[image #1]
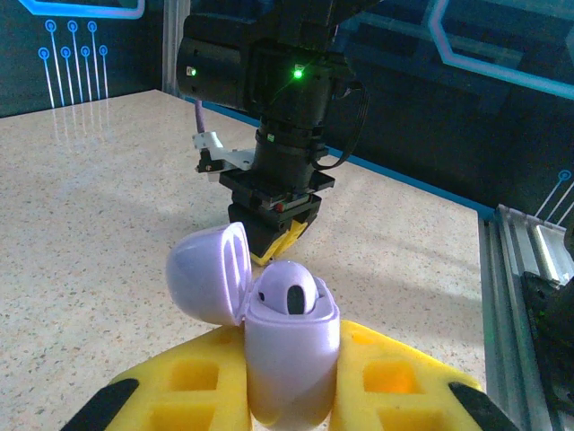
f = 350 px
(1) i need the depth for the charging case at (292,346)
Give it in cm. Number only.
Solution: 6.5
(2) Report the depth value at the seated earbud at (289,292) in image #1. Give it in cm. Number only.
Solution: 7.0
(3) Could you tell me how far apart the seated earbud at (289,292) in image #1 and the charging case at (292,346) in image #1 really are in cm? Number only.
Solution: 1.0
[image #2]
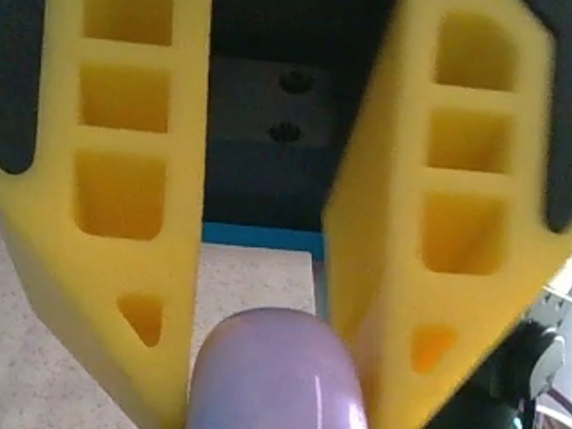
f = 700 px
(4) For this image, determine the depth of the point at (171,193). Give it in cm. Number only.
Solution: 8.1
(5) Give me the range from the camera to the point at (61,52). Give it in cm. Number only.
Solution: 8.3
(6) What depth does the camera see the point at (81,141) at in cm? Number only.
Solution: 8.1
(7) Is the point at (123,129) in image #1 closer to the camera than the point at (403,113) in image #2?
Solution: no
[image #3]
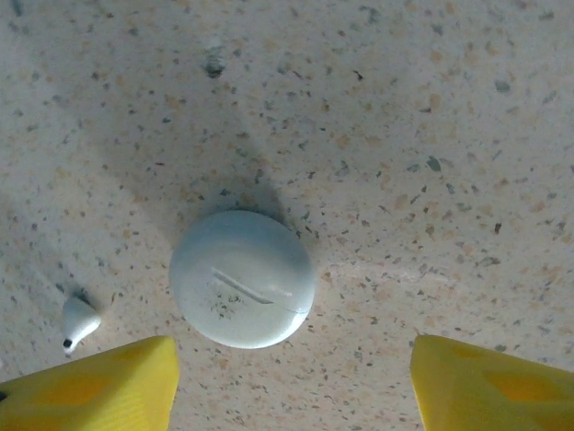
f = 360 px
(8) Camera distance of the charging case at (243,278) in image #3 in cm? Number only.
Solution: 11.0
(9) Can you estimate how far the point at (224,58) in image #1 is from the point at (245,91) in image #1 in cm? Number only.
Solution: 2.9
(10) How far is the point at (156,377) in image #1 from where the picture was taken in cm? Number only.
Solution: 6.3
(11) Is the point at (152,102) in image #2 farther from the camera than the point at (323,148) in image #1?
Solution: no
